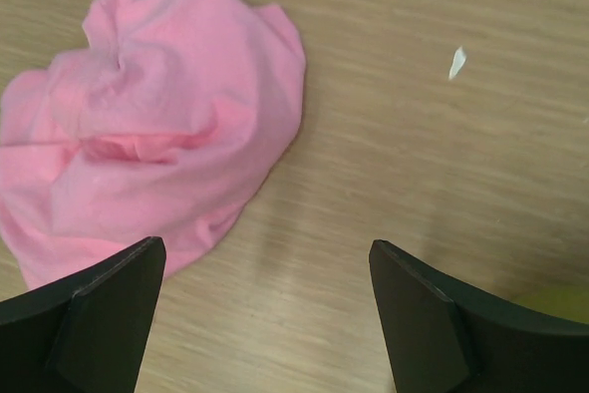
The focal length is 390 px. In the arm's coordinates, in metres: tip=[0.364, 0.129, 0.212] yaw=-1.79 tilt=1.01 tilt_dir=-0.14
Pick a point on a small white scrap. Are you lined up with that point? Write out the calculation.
Small white scrap: pixel (458, 61)
Going straight down, the gripper lands at: (295, 251)
Error right in the image ~ 0.145 m
Error up in the image ~ 0.168 m
Image right, in the arm's axes = (cos(yaw), sin(yaw)) = (cos(-1.79), sin(-1.79)) = (-0.217, -0.976)
Image up, in the arm's axes = (-sin(yaw), cos(yaw)) = (0.976, -0.217)
Move = error right * image right + error up * image up = 0.145 * (-0.217, -0.976) + 0.168 * (0.976, -0.217) = (0.133, -0.178) m
Goal = tip + move = (0.364, 0.129) + (0.133, -0.178) = (0.497, -0.049) m
Length of the move = sqrt(0.133**2 + (-0.178)**2) = 0.222 m
Lined up (within 0.02 m)? 0.222 >= 0.02, so no
